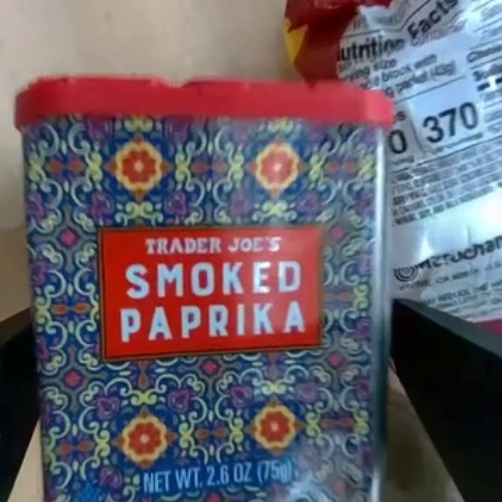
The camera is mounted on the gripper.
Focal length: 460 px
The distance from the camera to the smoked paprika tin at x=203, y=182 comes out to seven centimetres.
